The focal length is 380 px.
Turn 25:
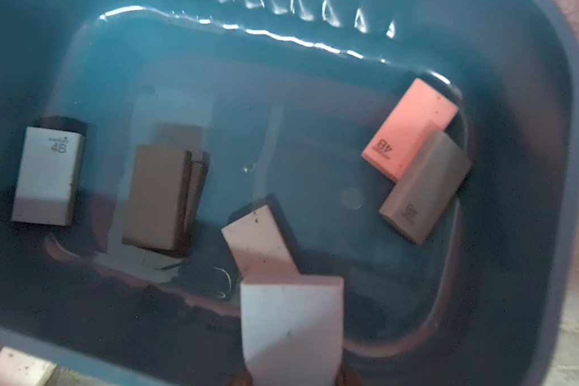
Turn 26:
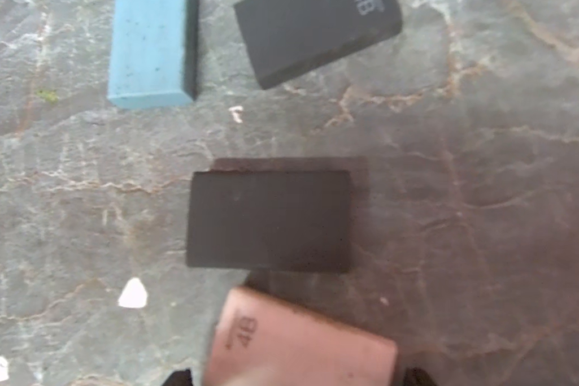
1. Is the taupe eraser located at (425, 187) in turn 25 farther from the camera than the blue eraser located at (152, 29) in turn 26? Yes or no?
Yes.
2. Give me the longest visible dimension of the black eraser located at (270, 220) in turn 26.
Approximately 4.4 cm.
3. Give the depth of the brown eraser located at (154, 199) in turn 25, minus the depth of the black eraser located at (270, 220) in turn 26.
7.4 cm.
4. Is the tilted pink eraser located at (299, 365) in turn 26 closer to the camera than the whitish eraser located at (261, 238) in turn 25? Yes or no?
Yes.
